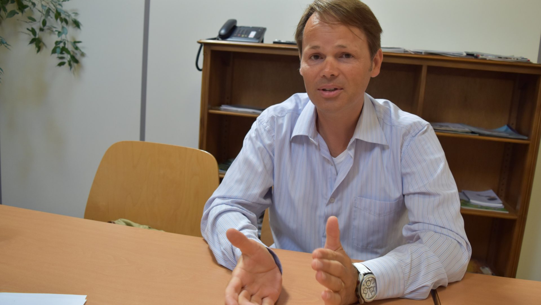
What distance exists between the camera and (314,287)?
0.88 meters

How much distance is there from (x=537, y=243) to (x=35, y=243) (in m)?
2.72

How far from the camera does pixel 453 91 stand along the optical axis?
2496 millimetres

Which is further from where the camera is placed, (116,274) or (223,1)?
(223,1)

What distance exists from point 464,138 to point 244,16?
1.65 meters

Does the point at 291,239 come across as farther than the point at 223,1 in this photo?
No

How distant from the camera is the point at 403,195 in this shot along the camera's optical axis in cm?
124

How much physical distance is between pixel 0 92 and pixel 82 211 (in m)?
1.11

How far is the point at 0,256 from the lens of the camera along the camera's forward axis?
924 mm

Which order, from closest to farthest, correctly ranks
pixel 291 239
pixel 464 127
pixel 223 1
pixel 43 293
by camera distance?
pixel 43 293 → pixel 291 239 → pixel 464 127 → pixel 223 1

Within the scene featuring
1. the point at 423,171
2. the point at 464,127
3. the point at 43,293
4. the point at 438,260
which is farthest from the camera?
the point at 464,127

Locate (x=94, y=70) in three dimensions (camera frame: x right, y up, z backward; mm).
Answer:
(-1294, 604, -2883)

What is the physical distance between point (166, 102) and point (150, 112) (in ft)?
0.49

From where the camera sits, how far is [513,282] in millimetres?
961

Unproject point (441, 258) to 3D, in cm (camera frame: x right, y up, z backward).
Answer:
(43, -26, -97)

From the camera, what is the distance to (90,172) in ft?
9.93

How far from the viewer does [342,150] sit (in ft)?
4.41

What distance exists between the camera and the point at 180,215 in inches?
57.1

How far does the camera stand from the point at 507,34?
7.81ft

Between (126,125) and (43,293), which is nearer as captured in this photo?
(43,293)

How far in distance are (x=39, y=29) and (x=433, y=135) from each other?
286 centimetres

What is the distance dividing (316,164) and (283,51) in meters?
1.14

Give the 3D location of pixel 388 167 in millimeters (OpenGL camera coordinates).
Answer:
(372, -46, -1233)
